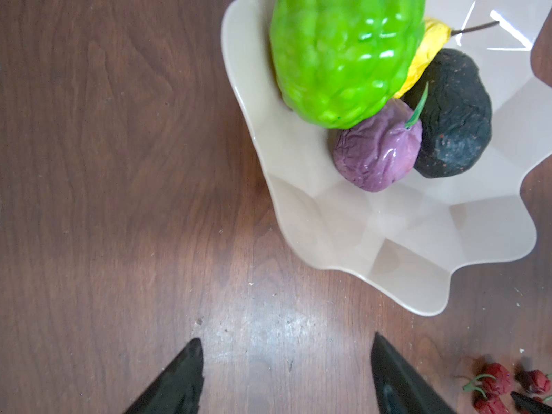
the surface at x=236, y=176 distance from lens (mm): 172
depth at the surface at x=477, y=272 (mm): 233
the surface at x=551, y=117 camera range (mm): 174
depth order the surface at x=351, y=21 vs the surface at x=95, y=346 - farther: surface at x=95, y=346
